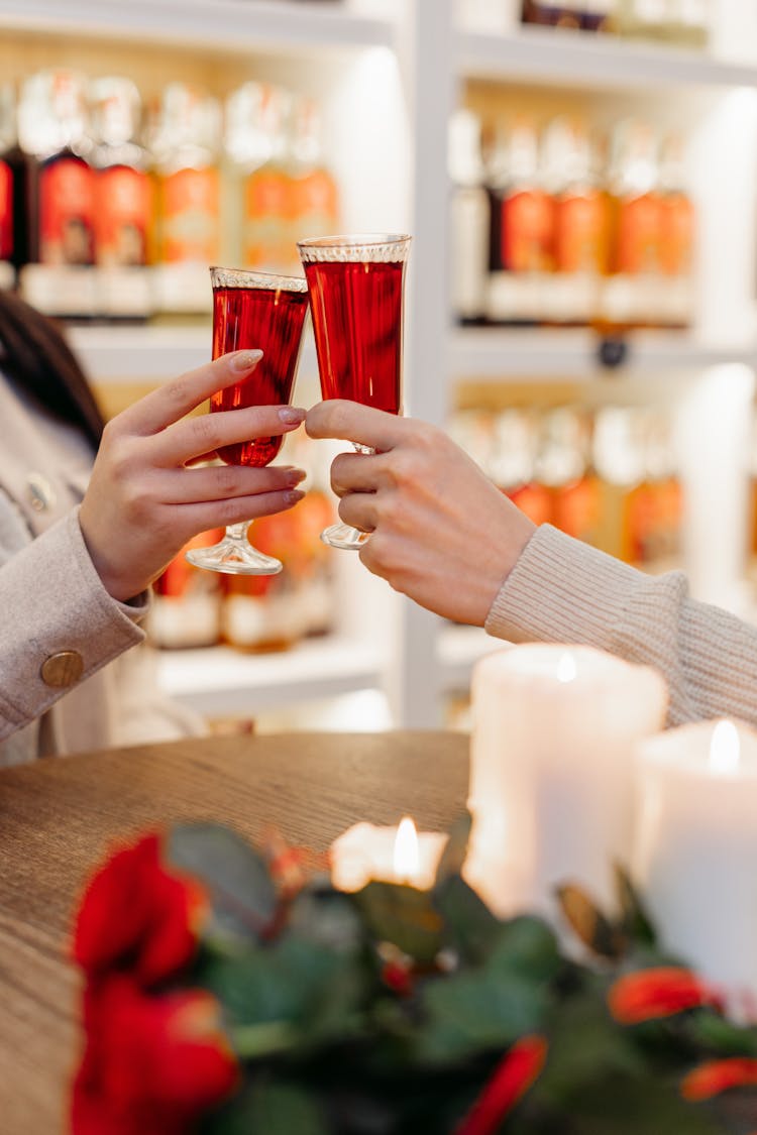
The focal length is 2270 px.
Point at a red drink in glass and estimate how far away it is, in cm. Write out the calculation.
Location: (356, 326)
Opposite edges: (356, 235), (356, 546)
Span in the image = 546 - 235 = 311 px
Physical span ≈ 18.0 cm
Depth = focal length · physical span / span in the image = 2270 · 18.0 / 311 = 131.4 cm
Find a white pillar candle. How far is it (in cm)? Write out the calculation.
Location: (555, 771)
Opposite edges: (526, 909), (580, 646)
Span in the image = √((580 - 526)² + (909 - 646)²) = 268 px
Physical span ≈ 11.7 cm
Depth = focal length · physical span / span in the image = 2270 · 11.7 / 268 = 99.1 cm
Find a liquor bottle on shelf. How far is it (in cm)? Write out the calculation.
Location: (60, 193)
Opposite edges: (55, 71), (64, 316)
Span in the image = √((64 - 55)² + (316 - 71)²) = 245 px
Physical span ≈ 23.0 cm
Depth = focal length · physical span / span in the image = 2270 · 23.0 / 245 = 213.1 cm
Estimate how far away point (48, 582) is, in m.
1.327
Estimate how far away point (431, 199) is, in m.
2.244
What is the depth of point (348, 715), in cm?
240.1
